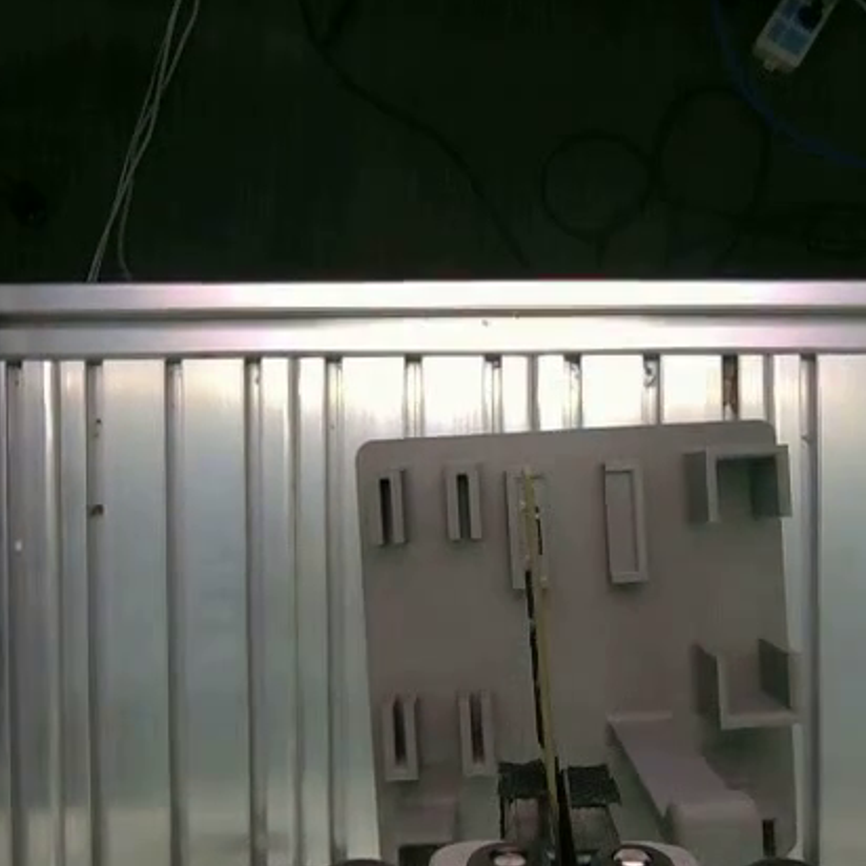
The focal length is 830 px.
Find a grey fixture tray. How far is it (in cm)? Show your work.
Pixel: (675, 669)
Edges: (370, 667), (787, 645)
Apparent span = sqrt((787 - 370)**2 + (667 - 645)**2) = 418 px
True span ~ 20.6 cm
Distance from the camera = focal length * true span / apparent span = 830 * 20.6 / 418 = 40.9 cm
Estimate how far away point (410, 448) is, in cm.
40.6
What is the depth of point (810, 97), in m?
1.25
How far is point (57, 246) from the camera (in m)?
1.23
